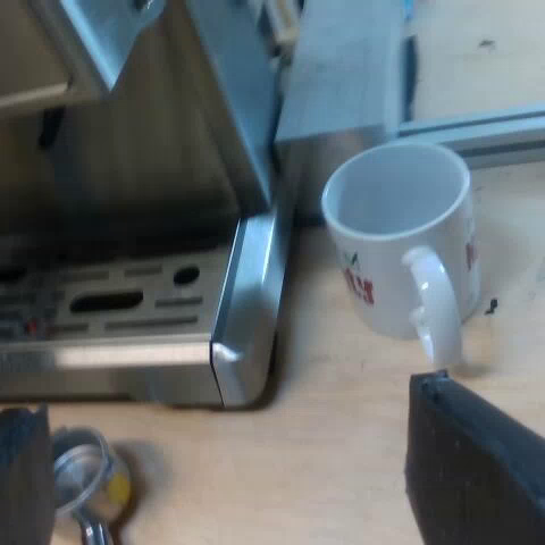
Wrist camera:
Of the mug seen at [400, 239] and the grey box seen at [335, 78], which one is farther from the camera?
From the camera's viewpoint, the farther of the grey box seen at [335, 78] and the mug seen at [400, 239] is the grey box.
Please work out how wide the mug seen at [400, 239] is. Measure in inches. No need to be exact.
A grasp on the mug seen at [400, 239] requires a jaw opening of about 3 inches.
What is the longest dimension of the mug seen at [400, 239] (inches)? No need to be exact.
The maximum extent of the mug seen at [400, 239] is roughly 5 inches.
